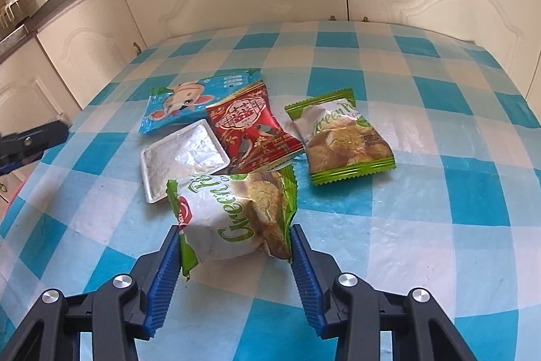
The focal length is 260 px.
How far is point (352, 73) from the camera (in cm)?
23.0
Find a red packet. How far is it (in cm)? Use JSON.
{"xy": [250, 129], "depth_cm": 17.8}
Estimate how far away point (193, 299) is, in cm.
12.5
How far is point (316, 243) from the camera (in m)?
0.132
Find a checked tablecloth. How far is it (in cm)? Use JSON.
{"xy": [404, 225], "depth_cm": 12.3}
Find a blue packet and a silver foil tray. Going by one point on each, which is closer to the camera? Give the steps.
Blue packet: at (192, 98), depth ~ 23.4 cm
Silver foil tray: at (183, 158), depth ~ 18.5 cm
Comparison: 18.5 < 23.4
Closer to the camera: silver foil tray
